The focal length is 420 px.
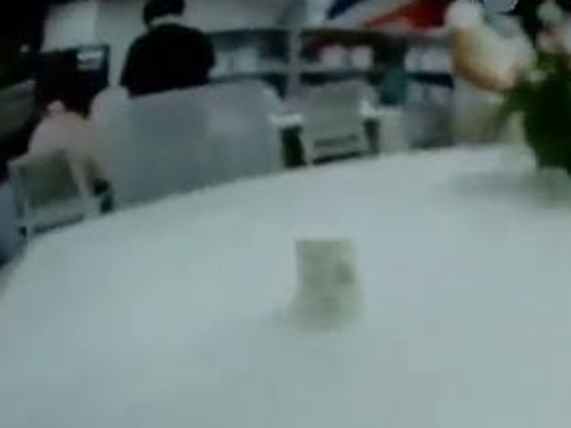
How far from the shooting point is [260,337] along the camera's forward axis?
379 mm

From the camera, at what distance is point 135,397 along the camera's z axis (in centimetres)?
31.9

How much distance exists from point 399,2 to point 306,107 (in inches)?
144.81

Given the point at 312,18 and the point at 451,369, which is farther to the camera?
the point at 312,18

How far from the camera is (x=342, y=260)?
1.198ft

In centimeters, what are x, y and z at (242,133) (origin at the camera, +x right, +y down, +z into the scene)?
(-12.2, -20.9, 110.7)

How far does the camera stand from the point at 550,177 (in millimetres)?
877

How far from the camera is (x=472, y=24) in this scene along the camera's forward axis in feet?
4.843

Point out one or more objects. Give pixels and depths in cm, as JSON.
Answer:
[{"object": "bench", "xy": [468, 351], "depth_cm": 30.5}]

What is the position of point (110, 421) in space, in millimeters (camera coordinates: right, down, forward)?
(-157, 149, 294)

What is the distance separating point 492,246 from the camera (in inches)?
19.95

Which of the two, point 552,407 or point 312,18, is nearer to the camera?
point 552,407

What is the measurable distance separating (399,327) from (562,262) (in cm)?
25.0

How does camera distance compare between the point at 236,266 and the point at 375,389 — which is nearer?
the point at 375,389

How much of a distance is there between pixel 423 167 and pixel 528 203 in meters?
0.386

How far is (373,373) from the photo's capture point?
30.3 cm

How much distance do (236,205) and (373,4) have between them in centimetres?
552.0

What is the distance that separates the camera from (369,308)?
401 mm
